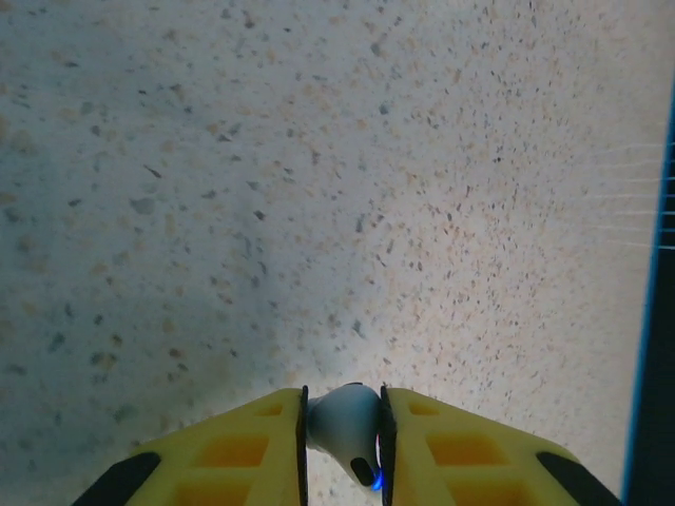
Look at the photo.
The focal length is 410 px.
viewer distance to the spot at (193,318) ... 93 millimetres
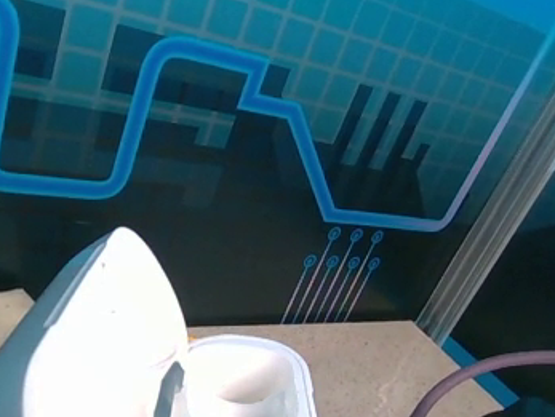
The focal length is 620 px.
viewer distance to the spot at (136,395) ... 72 millimetres
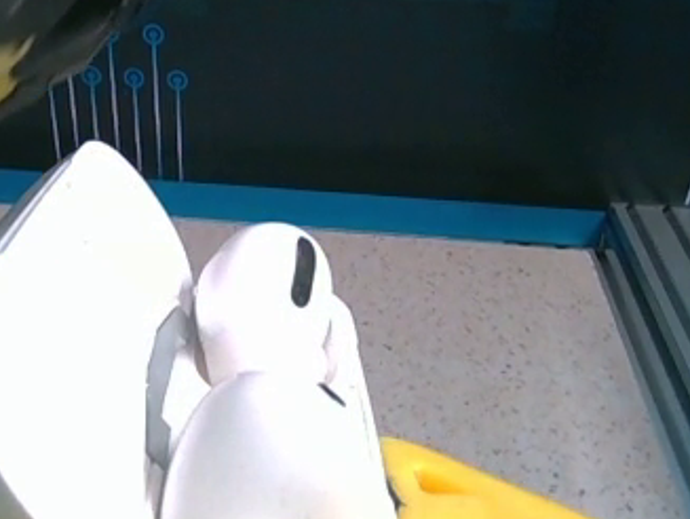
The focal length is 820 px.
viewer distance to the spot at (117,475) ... 55 millimetres
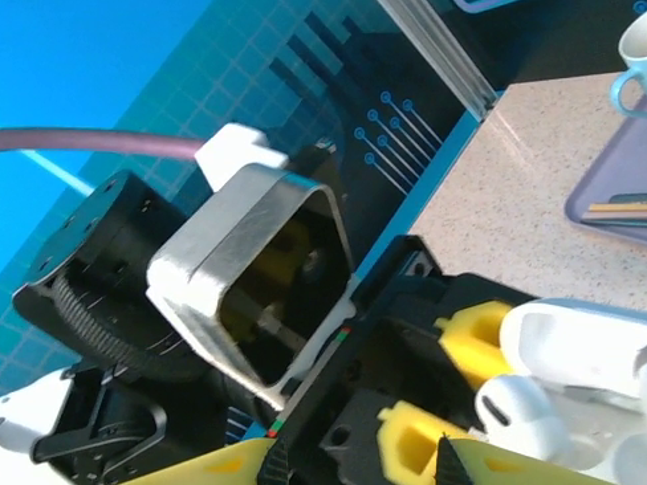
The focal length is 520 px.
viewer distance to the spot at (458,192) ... 766 millimetres
